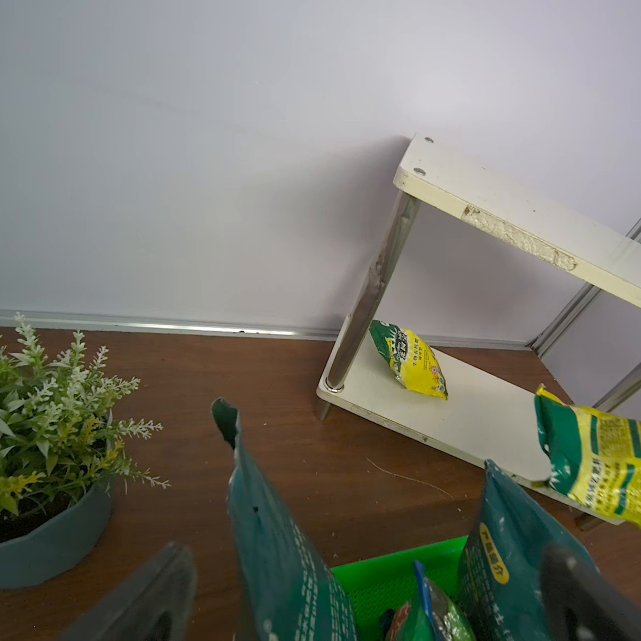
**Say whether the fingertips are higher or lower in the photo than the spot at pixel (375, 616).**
higher

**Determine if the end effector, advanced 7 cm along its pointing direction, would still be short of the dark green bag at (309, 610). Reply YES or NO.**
NO

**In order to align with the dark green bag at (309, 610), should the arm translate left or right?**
left

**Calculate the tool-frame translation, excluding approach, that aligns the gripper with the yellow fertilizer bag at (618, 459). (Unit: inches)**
right by 8.6 in; down by 5.1 in

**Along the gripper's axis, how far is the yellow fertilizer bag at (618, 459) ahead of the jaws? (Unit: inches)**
6.6 in

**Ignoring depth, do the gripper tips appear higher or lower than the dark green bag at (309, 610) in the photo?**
higher

